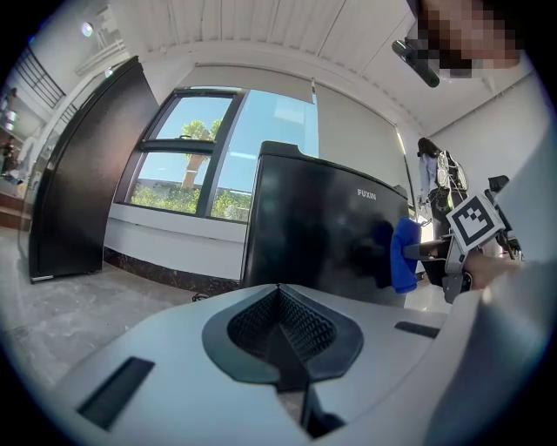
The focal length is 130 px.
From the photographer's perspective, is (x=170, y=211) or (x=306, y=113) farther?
(x=306, y=113)

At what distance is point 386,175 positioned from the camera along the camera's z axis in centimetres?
131.6

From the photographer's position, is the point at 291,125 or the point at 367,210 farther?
the point at 291,125

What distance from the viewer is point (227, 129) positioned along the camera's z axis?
101.2cm

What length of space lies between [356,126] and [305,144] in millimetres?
853

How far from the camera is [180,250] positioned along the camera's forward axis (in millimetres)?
591

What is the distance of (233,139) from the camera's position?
1075mm

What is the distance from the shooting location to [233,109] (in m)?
1.062

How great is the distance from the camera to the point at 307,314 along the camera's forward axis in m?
0.074

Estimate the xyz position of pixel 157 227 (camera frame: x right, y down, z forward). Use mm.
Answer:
(-643, 41, 568)

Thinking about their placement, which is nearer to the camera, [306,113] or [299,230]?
[299,230]

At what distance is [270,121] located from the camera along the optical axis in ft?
3.882

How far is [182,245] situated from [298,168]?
69.2 cm

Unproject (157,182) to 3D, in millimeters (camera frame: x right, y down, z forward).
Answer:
(-1086, -343, 924)

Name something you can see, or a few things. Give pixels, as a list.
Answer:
- cloth (405, 254)

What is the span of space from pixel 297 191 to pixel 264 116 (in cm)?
145.3

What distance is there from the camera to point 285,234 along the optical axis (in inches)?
7.39

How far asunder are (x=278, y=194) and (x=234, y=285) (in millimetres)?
607
